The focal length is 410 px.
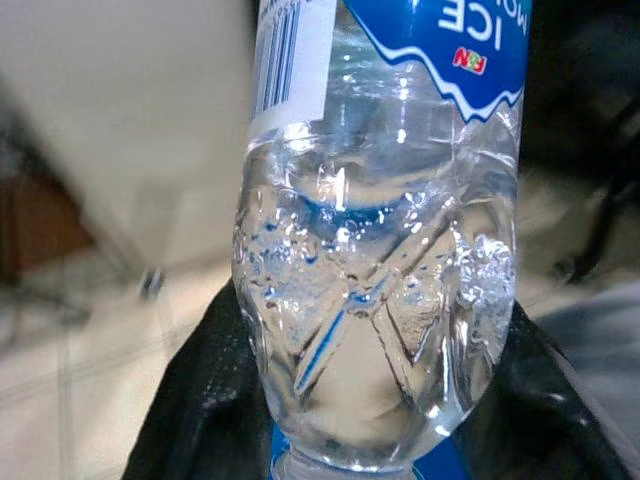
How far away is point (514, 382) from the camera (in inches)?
2.37

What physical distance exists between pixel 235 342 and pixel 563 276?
3.047 ft

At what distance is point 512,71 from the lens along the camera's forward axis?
2.47 inches

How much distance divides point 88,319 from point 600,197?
1140 millimetres

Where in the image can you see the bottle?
[380,249]

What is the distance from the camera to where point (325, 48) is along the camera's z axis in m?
0.06

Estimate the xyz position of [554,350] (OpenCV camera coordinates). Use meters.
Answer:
(0.036, 0.017, 0.062)

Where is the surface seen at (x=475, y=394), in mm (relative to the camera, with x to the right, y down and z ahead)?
(24, 24, 64)

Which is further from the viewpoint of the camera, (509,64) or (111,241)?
(111,241)

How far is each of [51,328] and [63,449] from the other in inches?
9.23

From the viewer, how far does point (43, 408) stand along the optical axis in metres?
0.76

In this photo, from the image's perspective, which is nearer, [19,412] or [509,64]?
[509,64]

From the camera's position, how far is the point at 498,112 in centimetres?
6.3

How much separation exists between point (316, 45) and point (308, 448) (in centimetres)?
6.5

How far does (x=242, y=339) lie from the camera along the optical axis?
6.5cm

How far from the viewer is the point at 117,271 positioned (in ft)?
2.86

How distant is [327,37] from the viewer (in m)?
0.06
